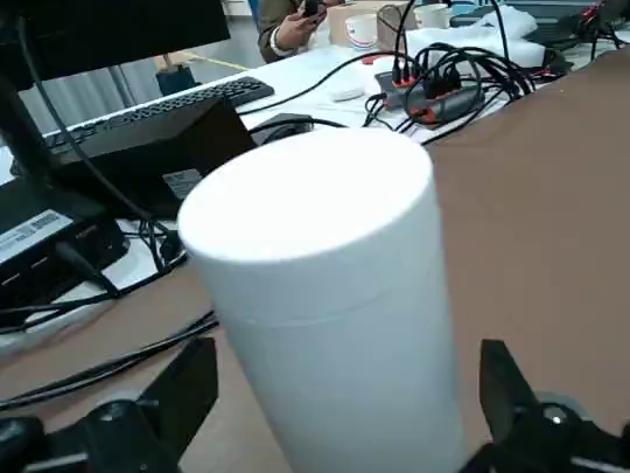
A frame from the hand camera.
Sideways, where's the oil pot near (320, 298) compared to the fingertips? Tell me briefly.

That's 0.1 centimetres left.

